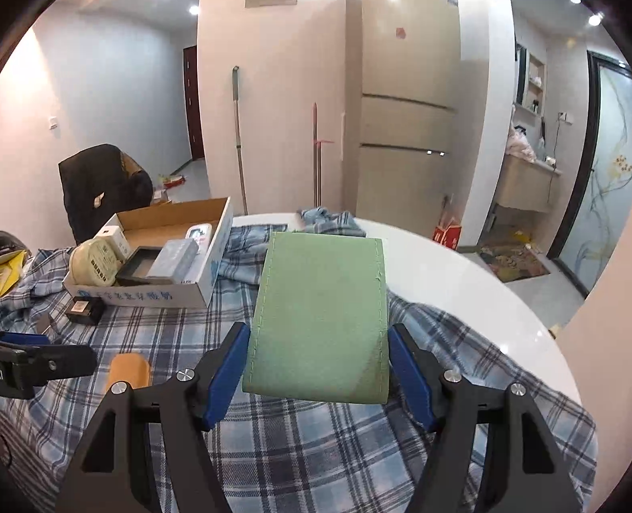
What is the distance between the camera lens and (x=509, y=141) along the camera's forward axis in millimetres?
1103

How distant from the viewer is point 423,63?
810mm

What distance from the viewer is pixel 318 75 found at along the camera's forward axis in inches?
48.17

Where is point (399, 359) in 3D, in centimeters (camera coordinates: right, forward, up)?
(3.5, 9.4, -4.4)

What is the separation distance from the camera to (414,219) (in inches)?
52.75

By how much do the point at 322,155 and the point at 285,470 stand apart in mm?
1641

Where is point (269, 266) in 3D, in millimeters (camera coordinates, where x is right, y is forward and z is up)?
(-26, 136, -6)

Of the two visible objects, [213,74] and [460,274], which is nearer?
[460,274]

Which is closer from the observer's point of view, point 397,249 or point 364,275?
point 364,275

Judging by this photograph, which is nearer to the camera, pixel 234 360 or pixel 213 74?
pixel 234 360

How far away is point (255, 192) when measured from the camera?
1.658 metres

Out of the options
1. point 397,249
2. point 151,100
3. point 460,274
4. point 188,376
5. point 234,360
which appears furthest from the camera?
point 151,100

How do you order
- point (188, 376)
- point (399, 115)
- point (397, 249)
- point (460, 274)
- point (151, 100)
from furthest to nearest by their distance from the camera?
point (151, 100), point (399, 115), point (397, 249), point (460, 274), point (188, 376)

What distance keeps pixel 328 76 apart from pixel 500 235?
1.982 metres

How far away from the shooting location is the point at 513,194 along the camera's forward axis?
1.304 metres

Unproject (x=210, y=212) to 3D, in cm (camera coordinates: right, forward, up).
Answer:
(-16.7, 36.2, 7.0)

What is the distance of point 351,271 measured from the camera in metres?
0.136

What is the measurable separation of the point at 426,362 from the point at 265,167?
1.656 metres

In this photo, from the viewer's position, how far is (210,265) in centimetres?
25.6

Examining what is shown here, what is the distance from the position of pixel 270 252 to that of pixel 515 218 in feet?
9.275

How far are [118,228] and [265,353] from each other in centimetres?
30.1

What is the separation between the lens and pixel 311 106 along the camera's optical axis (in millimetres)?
1345

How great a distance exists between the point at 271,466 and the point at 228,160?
168.9cm
